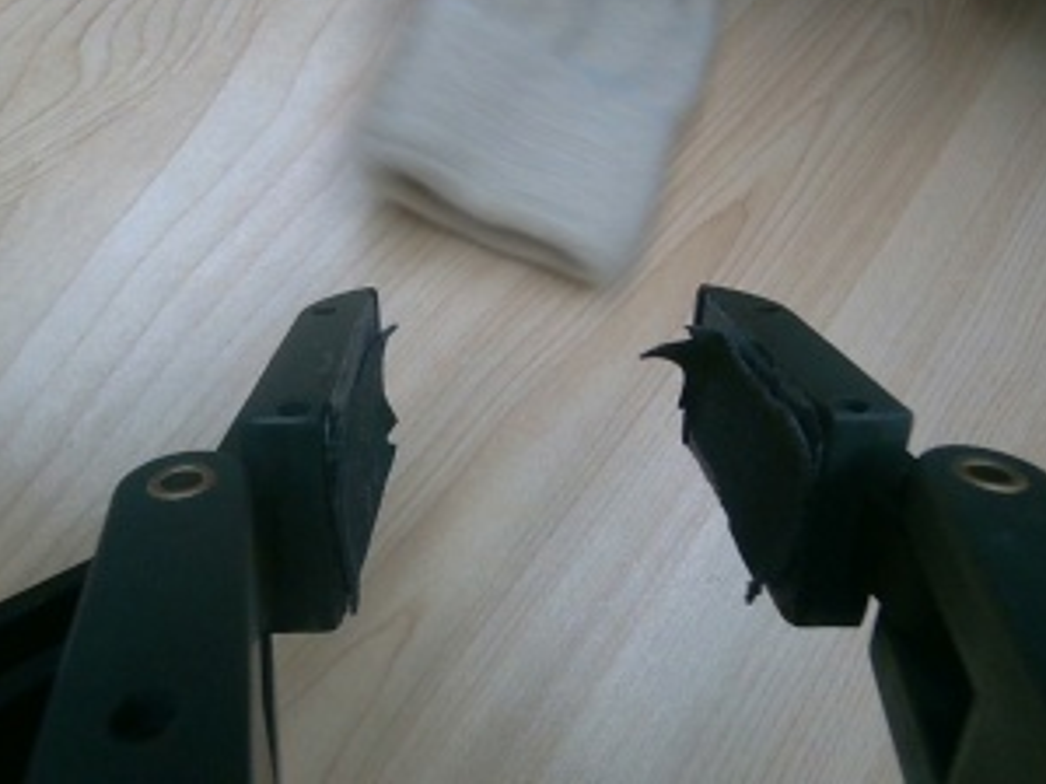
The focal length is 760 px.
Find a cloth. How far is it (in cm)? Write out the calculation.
Pixel: (543, 113)
Edge pixels: (404, 32), (680, 122)
Span in pixels = sqrt((680 - 404)^2 + (122 - 32)^2) = 290 px
Physical span ≈ 8.3 cm
Distance = focal length * physical span / span in pixels = 760 * 8.3 / 290 = 21.8 cm
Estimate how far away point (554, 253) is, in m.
0.195
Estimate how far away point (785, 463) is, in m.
0.083
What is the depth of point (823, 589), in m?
0.082
